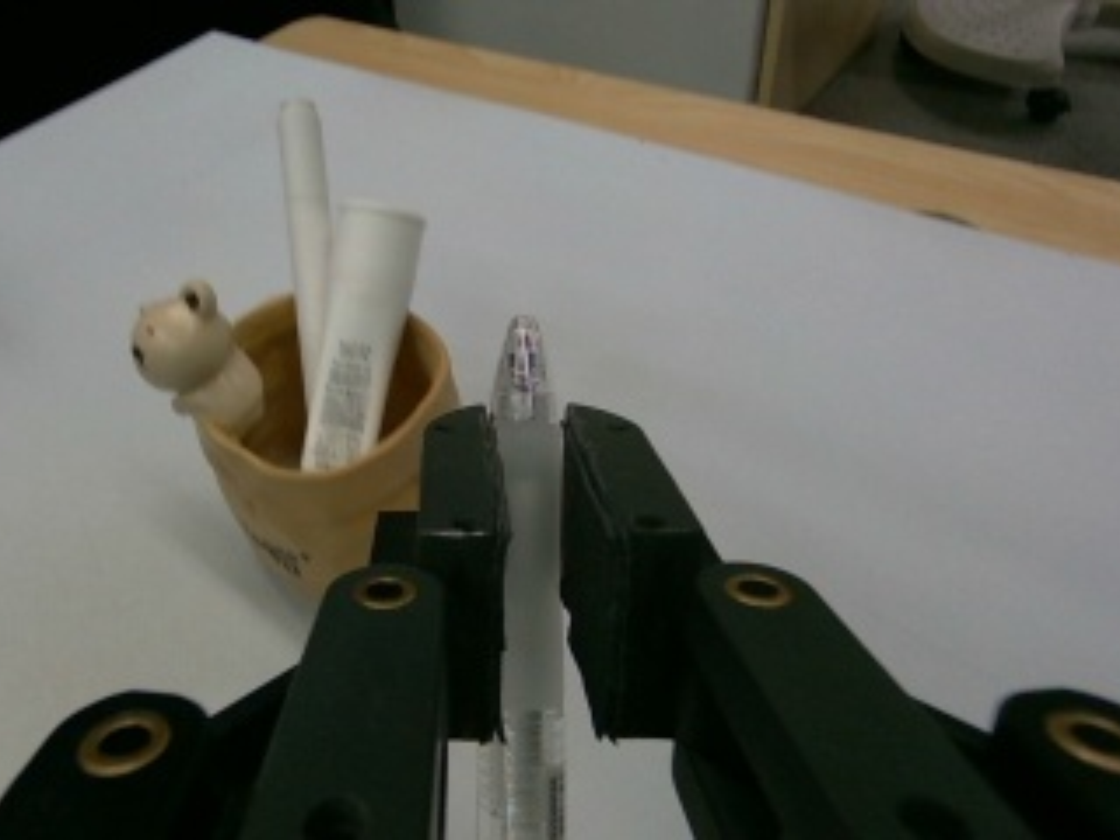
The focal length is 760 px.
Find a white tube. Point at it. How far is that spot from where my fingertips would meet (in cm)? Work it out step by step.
Where the fingertips would meet: pixel (520, 477), depth ≈ 11.2 cm
White tube: pixel (376, 243), depth ≈ 20.5 cm
Ahead = object depth - fingertip depth = 20.5 - 11.2 = 9.3 cm
Right of the fingertips ≈ -3.1 cm
Down from the fingertips ≈ -5.6 cm
Distance = sqrt(ahead^2 + right^2 + down^2) = sqrt(9.3^2 + (-3.1)^2 + (-5.6)^2) = 11.3 cm
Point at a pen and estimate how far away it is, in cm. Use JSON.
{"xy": [526, 421], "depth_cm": 9.5}
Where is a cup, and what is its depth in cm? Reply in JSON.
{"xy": [306, 512], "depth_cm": 19.5}
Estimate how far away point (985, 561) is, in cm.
22.5
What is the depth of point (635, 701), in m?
0.079
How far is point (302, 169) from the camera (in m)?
0.215
